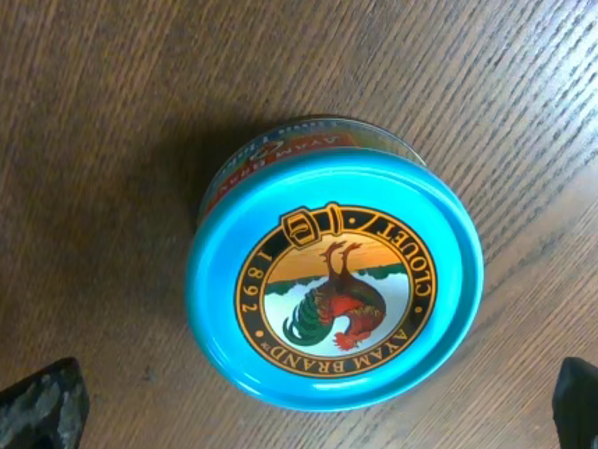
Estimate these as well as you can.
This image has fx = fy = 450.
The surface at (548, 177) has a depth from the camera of 0.14 m.
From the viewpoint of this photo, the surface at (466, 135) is 0.13 m away.
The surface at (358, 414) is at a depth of 0.17 m.
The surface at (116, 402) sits 0.16 m from the camera.
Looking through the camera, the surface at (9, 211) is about 0.13 m away.
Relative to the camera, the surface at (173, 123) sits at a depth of 0.12 m.
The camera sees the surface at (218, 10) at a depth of 0.11 m.
